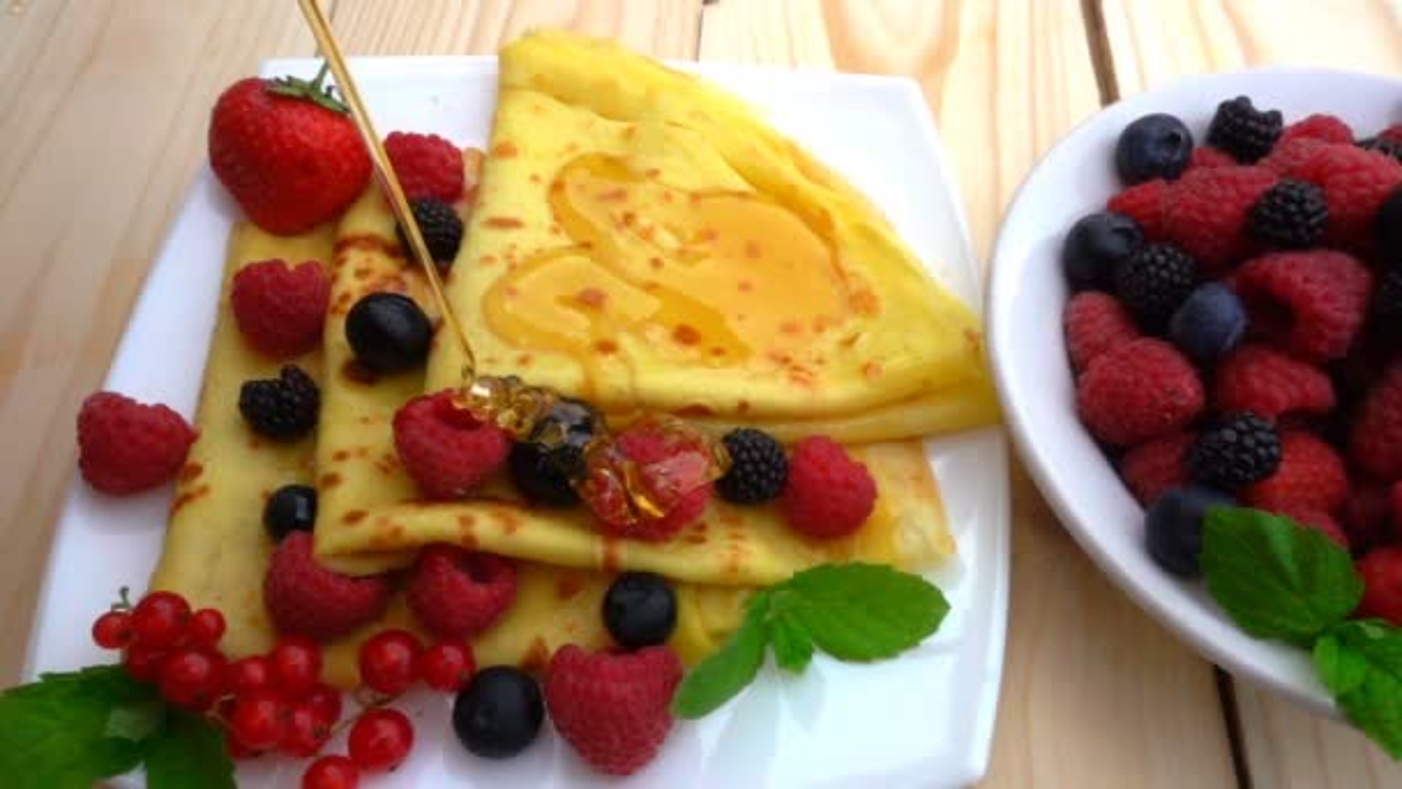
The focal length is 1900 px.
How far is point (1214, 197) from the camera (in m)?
0.331
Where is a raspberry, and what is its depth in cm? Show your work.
Pixel: (612, 704)
Opposite edges: (545, 690), (669, 716)
Apparent span = √((669 − 545)² + (716 − 690)²) = 127 px
True span ≈ 2.0 cm
Depth = focal length × true span / apparent span = 1900 × 2.0 / 127 = 29.9 cm
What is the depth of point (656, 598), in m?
0.317
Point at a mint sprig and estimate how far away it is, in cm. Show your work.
Pixel: (817, 624)
Opposite edges: (672, 700), (932, 584)
Apparent span = √((932 − 672)² + (700 − 584)²) = 285 px
True span ≈ 4.8 cm
Depth = focal length × true span / apparent span = 1900 × 4.8 / 285 = 32.0 cm
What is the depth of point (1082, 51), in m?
0.434
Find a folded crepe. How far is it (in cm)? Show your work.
Pixel: (692, 264)
Opposite edges: (490, 162), (992, 407)
Apparent span = √((992 − 490)² + (407 − 162)²) = 559 px
True span ≈ 10.5 cm
Depth = focal length × true span / apparent span = 1900 × 10.5 / 559 = 35.7 cm
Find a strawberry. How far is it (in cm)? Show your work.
Pixel: (287, 153)
Opposite edges: (224, 91), (344, 208)
Apparent span = √((344 − 224)² + (208 − 91)²) = 168 px
True span ≈ 3.2 cm
Depth = focal length × true span / apparent span = 1900 × 3.2 / 168 = 36.2 cm
